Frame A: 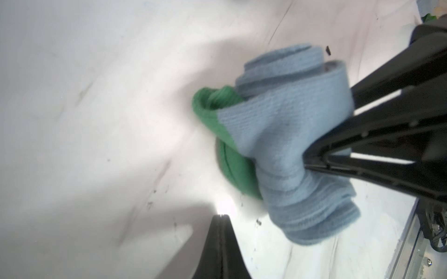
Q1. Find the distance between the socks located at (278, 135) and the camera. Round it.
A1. Relative to the camera, the socks located at (278, 135) sit at a depth of 3in.

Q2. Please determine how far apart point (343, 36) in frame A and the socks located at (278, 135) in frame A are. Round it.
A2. The 3D distance between point (343, 36) in frame A and the socks located at (278, 135) in frame A comes to 8in.

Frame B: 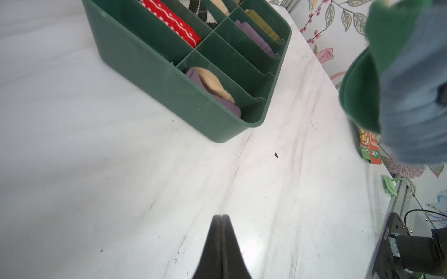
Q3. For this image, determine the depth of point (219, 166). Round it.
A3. The camera is separated from point (219, 166) by 9in.

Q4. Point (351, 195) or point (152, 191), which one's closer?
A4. Between point (152, 191) and point (351, 195), the lens is nearest to point (152, 191).

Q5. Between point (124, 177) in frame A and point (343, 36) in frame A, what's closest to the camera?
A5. Of the two, point (124, 177) in frame A and point (343, 36) in frame A, the one nearest the camera is point (124, 177) in frame A.

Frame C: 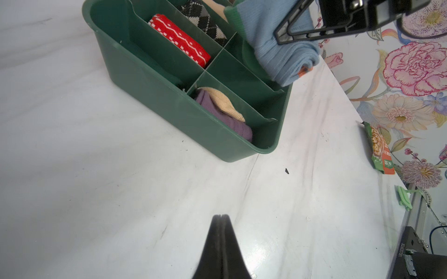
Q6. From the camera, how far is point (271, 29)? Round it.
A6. The distance from the camera to point (271, 29) is 7in.

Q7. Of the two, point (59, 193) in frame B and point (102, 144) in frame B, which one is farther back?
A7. Ranking point (59, 193) in frame B and point (102, 144) in frame B by depth, the farther comes out as point (102, 144) in frame B.

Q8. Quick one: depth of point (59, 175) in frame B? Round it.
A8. From the lens, point (59, 175) in frame B is about 6in away.

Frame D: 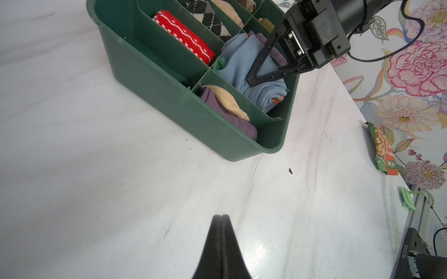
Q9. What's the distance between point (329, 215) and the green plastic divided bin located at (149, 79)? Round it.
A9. The Euclidean distance from point (329, 215) to the green plastic divided bin located at (149, 79) measures 14in.

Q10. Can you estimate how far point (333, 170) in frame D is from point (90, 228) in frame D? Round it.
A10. Between point (90, 228) in frame D and point (333, 170) in frame D, the distance is 17in.

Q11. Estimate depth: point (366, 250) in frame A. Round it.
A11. The depth at point (366, 250) in frame A is 7in.

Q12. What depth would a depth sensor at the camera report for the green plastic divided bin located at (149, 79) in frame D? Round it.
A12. The estimated depth of the green plastic divided bin located at (149, 79) in frame D from the camera is 6in.

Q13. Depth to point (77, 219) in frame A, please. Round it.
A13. Relative to the camera, point (77, 219) in frame A sits at a depth of 3in.

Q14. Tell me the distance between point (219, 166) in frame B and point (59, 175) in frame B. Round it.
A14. Point (59, 175) in frame B lies at a distance from point (219, 166) in frame B of about 7in.

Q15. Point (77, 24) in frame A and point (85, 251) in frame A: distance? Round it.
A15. The straight-line distance between point (77, 24) in frame A and point (85, 251) in frame A is 4in.

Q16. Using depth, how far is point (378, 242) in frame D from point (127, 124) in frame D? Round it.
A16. The 3D distance between point (378, 242) in frame D and point (127, 124) in frame D comes to 20in.

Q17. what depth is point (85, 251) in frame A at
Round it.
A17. The range from the camera to point (85, 251) in frame A is 3in.

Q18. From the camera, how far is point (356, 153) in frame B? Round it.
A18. Seen from the camera, point (356, 153) in frame B lies at a depth of 18in.

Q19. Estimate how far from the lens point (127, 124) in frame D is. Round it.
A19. The z-distance from the camera to point (127, 124) in frame D is 8in.

